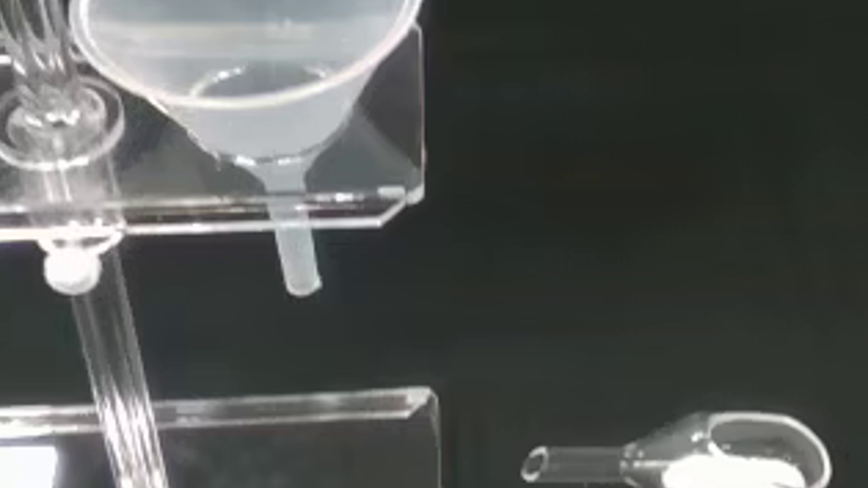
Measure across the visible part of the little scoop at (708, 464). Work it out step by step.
Physical span: about 10.6 cm
Endpoints: (524, 464), (830, 464)
Apparent span = 830 - 524 = 306 px
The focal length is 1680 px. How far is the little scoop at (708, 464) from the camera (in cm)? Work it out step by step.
Depth = focal length * physical span / apparent span = 1680 * 10.6 / 306 = 58.2 cm
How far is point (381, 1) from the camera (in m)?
0.447
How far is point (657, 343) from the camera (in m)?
0.640
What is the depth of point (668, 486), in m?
0.583
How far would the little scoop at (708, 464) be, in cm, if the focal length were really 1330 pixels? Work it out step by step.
Depth = focal length * physical span / apparent span = 1330 * 10.6 / 306 = 46.1 cm
